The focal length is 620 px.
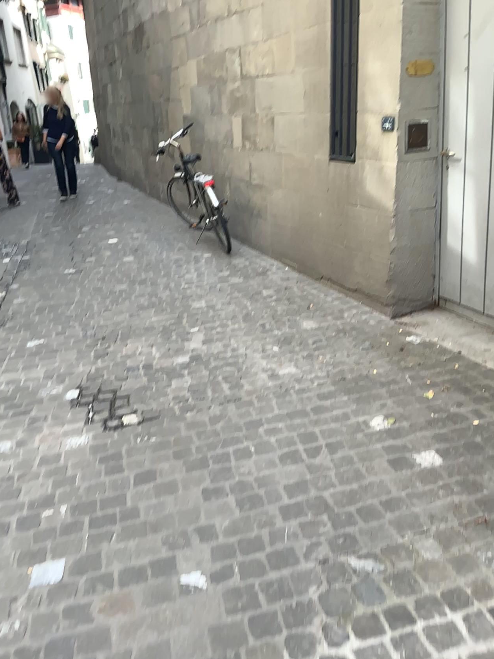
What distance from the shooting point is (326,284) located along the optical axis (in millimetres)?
4824

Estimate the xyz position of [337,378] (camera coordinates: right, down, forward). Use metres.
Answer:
(0.48, 0.26, 3.30)

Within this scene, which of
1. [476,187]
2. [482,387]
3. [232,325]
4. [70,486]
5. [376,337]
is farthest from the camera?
[232,325]

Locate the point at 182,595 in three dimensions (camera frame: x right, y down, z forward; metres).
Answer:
(-0.20, 0.83, 1.99)

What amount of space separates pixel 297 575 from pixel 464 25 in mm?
2973

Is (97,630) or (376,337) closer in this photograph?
(97,630)

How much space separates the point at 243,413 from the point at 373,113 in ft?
6.82

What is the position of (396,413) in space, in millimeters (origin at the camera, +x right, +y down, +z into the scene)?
(692, 388, 2889)

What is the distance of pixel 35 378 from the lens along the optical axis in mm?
3703

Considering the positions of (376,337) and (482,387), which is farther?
(376,337)

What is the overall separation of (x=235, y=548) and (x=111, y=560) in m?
0.43

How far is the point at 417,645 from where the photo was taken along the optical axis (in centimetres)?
173

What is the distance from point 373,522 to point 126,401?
5.07 feet

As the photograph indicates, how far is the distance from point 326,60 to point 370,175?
0.95 meters

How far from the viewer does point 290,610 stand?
1.89 metres

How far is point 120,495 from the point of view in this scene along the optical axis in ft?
8.26

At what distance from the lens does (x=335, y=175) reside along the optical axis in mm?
4343

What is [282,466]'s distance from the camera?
102 inches

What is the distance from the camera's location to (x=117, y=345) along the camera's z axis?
4.03 m

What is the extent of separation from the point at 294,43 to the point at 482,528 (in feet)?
12.2

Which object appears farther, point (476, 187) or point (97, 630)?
point (476, 187)

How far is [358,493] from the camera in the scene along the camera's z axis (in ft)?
7.77

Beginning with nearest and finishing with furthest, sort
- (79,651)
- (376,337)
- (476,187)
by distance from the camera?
(79,651)
(476,187)
(376,337)
